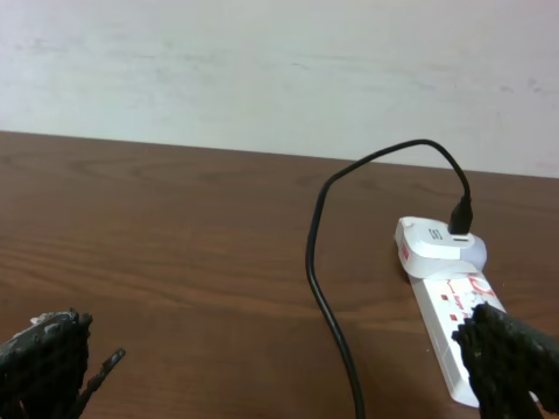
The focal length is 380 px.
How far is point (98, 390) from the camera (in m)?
0.257
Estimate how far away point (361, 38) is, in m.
0.528
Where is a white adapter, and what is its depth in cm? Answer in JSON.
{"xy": [443, 257], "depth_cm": 32.1}
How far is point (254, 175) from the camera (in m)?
0.550
